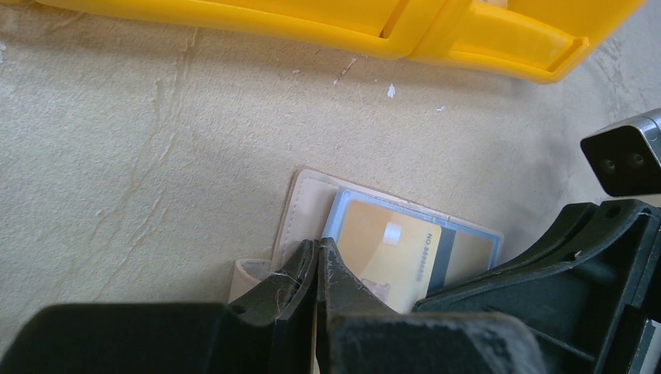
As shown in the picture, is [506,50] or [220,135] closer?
[220,135]

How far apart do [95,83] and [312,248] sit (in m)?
0.092

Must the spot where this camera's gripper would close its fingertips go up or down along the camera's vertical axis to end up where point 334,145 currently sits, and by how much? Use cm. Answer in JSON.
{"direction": "up", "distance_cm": 4.6}

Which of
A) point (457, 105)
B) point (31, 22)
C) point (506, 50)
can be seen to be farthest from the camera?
point (457, 105)

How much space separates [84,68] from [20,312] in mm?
80

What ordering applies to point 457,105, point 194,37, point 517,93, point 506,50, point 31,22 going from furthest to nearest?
1. point 517,93
2. point 457,105
3. point 506,50
4. point 194,37
5. point 31,22

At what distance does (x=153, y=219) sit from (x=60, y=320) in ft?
0.321

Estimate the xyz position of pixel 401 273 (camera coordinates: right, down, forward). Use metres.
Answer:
(0.034, 0.043, 0.175)

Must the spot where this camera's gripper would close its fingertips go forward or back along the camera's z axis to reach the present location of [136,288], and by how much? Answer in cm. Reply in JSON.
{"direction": "back", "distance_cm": 2.8}

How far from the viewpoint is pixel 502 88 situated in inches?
8.58

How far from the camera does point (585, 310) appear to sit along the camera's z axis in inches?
6.30

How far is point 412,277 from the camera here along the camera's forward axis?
179mm

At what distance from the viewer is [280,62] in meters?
0.140

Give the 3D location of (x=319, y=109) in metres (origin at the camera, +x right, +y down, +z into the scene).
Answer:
(-0.007, -0.036, 0.151)

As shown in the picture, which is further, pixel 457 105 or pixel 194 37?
pixel 457 105

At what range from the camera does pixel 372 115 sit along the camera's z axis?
0.546ft

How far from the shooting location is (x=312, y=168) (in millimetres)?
152

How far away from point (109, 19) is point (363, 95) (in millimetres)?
104

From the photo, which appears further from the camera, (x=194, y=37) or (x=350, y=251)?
(x=350, y=251)

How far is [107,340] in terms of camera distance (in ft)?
0.100

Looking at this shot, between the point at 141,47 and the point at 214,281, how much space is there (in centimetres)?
9.0

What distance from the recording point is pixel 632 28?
308 millimetres

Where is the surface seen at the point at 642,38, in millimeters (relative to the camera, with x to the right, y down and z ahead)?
(298, -147, 323)

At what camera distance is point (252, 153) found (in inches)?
5.40

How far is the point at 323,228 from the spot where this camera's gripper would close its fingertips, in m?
0.012

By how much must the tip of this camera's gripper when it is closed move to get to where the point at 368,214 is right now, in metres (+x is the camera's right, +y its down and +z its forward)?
(0.024, -0.013, 0.019)
